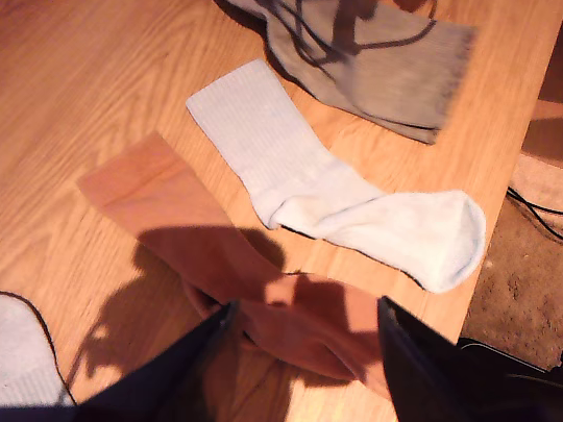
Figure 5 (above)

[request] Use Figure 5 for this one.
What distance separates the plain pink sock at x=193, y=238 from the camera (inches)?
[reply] Somewhere near 11.9 inches.
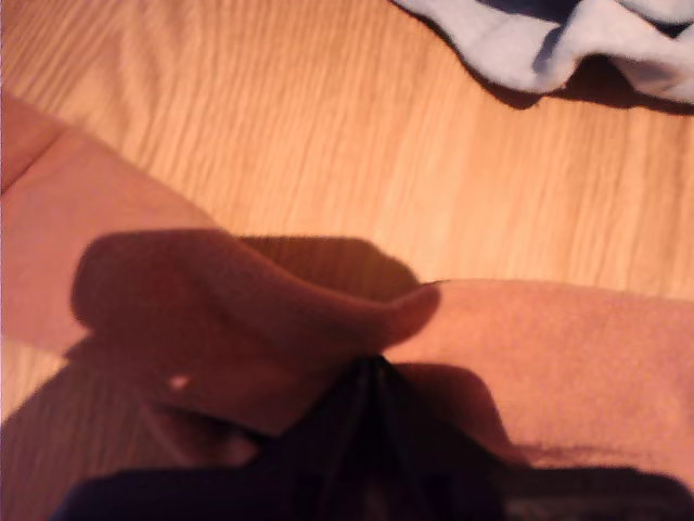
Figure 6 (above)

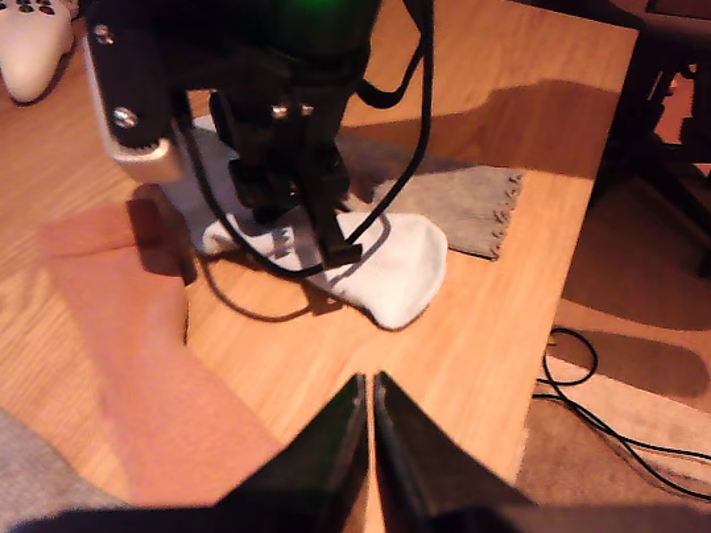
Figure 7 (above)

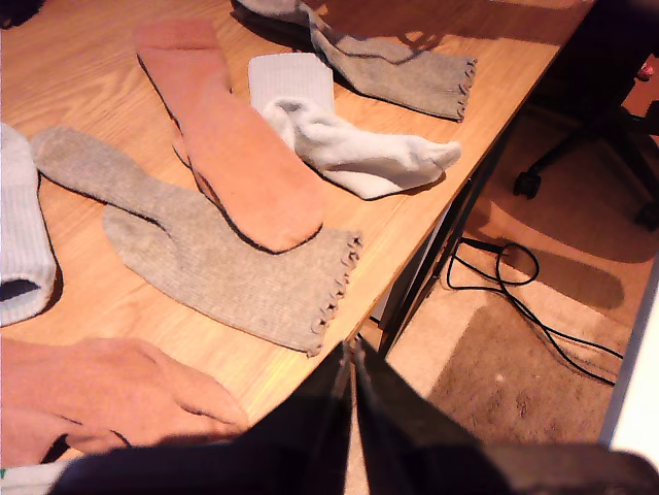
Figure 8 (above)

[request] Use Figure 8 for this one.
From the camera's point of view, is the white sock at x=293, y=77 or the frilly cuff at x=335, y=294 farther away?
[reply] The white sock sits farther back.
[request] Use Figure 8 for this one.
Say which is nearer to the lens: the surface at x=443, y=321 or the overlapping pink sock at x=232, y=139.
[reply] Closer: the overlapping pink sock at x=232, y=139
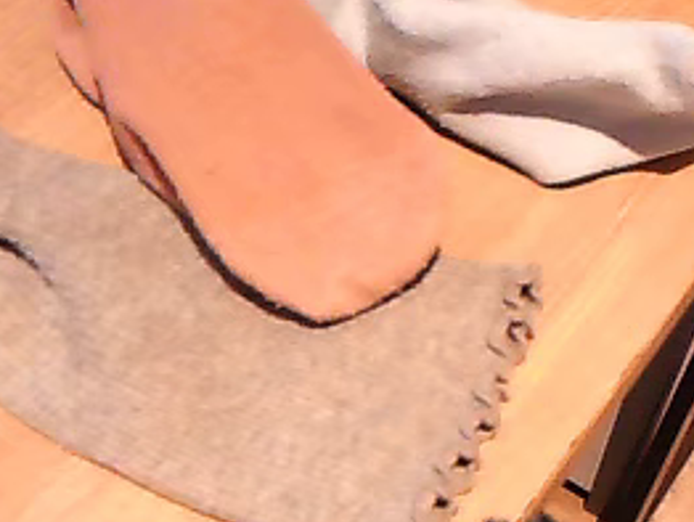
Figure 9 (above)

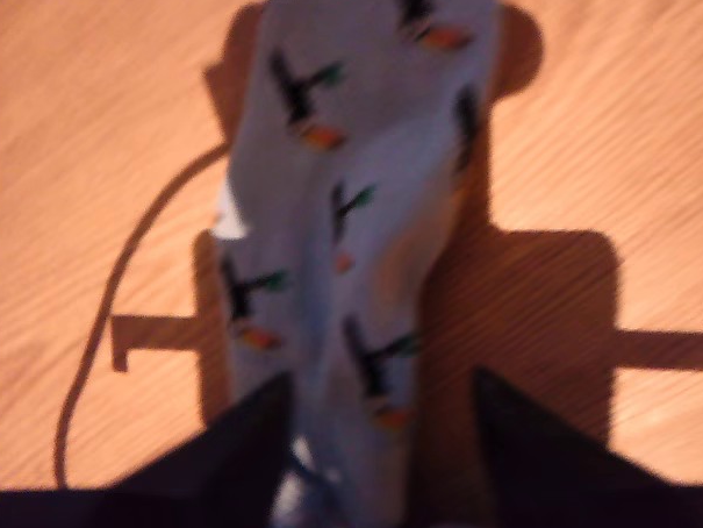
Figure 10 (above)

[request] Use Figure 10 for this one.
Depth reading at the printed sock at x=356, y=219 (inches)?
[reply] It's roughly 5.3 inches from the lens.
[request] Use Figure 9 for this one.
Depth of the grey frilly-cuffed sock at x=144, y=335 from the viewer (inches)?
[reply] 11.6 inches.
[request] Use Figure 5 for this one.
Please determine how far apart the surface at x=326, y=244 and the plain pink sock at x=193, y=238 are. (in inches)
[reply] approx 3.6 inches
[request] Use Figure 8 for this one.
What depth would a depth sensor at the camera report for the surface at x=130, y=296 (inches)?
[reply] Estimated at 10.7 inches.
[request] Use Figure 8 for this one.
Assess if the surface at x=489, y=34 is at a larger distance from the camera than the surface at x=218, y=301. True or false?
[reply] True.
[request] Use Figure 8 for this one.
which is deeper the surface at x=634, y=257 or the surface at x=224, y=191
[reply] It's the surface at x=634, y=257.
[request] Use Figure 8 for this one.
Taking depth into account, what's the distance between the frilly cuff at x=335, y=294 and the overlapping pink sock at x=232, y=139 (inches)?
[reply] They're about 5.0 inches apart.
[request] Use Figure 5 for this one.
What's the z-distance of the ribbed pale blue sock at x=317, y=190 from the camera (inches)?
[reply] The depth is 13.2 inches.
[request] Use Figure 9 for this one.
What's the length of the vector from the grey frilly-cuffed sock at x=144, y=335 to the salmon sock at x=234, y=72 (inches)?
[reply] Straight line: 3.0 inches.
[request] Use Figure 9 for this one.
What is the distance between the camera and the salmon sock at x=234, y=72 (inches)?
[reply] Its depth is about 12.6 inches.
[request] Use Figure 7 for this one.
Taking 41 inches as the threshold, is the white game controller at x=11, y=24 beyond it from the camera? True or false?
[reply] False.
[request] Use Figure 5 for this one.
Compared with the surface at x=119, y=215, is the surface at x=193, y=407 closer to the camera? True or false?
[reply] True.
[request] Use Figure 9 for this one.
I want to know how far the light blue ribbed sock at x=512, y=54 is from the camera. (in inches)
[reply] That's 12.4 inches.
